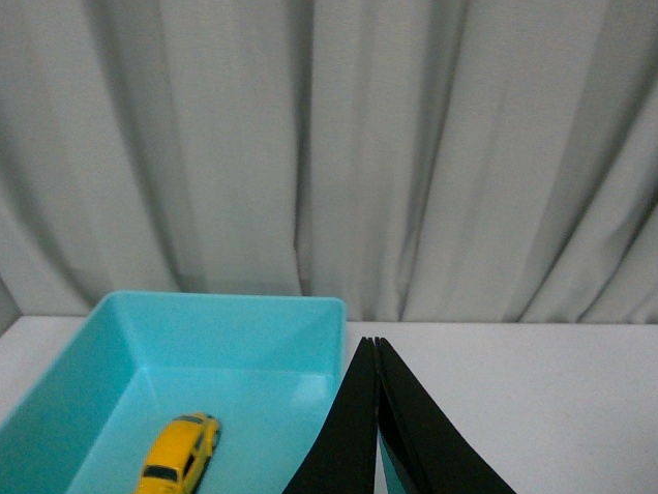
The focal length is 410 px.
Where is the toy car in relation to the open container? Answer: The toy car is inside the open container.
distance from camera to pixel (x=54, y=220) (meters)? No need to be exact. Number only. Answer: 0.44
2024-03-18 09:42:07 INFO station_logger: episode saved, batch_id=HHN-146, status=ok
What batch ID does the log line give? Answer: The log line gives the batch ID HHN-146.
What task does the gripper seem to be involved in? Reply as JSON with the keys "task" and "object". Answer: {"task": "picking up a toy from a bin or placing it there", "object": "toy car"}
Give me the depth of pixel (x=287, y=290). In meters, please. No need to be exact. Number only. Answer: 0.48
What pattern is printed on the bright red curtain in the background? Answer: The curtain in the background is not bright red but plain grey, and it has no printed pattern, only folds.
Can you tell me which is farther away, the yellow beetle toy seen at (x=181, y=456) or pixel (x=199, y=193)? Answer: pixel (x=199, y=193)
